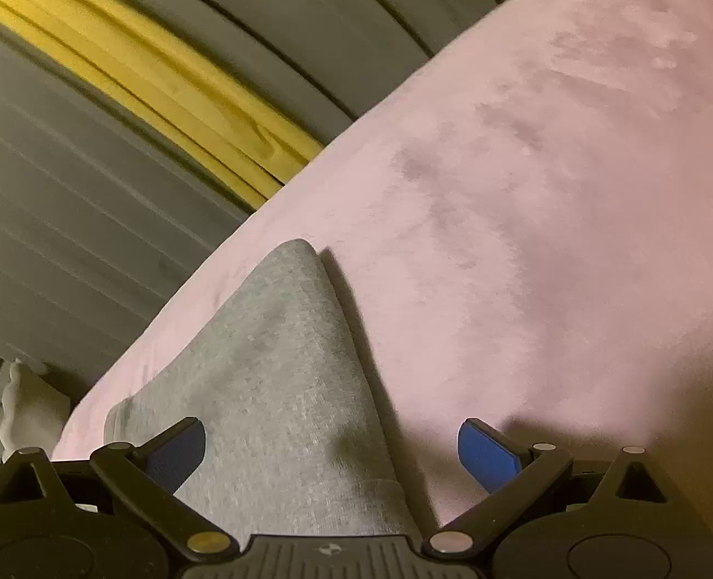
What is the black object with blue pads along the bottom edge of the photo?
A gripper

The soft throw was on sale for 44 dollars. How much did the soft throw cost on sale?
44 dollars

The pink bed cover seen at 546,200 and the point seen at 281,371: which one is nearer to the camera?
the pink bed cover

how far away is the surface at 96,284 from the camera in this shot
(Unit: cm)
142.5 centimeters

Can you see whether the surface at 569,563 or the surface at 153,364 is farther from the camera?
the surface at 153,364

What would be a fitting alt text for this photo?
A robot gripper faces a piece of grey fabric lying on a soft pink cover, with dark and yellow drapes behind.

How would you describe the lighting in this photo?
The lighting is dim and warm, with soft shadows across the scene.

